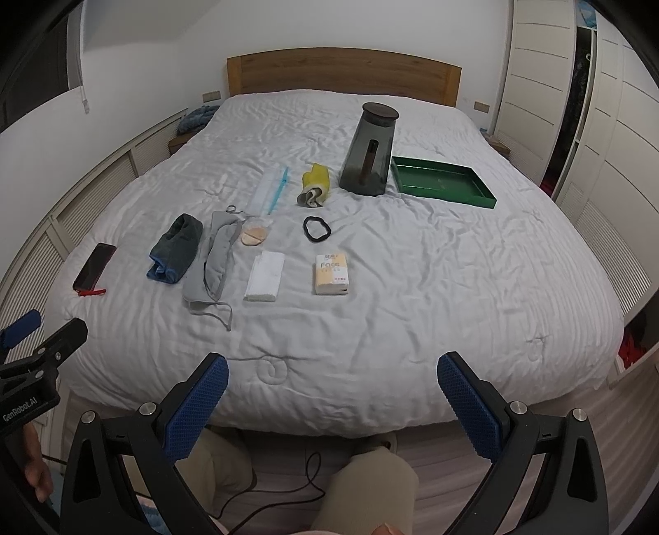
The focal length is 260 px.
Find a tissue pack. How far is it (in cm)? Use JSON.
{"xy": [331, 274], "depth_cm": 46.3}
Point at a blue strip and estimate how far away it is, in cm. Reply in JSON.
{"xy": [269, 189], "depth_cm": 67.6}
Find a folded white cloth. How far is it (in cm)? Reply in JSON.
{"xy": [265, 275], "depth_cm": 46.7}
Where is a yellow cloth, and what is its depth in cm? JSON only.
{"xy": [315, 184], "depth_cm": 60.5}
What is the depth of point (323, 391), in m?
0.364
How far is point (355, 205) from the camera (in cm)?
62.6
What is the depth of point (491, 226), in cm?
60.5
